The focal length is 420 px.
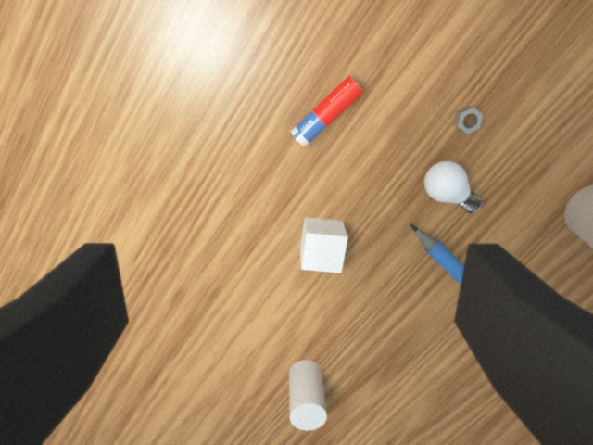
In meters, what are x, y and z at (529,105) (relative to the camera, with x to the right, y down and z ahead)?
(0.200, -0.100, 0.356)

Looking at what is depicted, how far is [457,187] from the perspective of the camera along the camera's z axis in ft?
1.137

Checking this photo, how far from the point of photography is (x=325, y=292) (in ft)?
1.394

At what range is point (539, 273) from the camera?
424 millimetres

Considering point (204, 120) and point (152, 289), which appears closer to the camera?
point (204, 120)

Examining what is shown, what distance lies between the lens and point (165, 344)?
0.444m

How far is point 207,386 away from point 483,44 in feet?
1.425

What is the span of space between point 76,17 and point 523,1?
34.6 cm

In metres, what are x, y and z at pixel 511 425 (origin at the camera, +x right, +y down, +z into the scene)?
(0.264, 0.249, 0.510)

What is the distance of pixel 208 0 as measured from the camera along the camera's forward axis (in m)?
0.317

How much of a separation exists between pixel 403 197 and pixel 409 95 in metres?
0.092

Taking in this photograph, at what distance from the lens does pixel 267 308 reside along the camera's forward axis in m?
0.430

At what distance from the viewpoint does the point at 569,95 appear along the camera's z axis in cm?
35.4

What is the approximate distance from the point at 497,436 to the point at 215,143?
48.7 cm

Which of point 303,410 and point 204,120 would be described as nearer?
point 204,120

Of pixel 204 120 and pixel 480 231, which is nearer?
pixel 204 120

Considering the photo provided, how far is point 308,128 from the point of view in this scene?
0.340 m
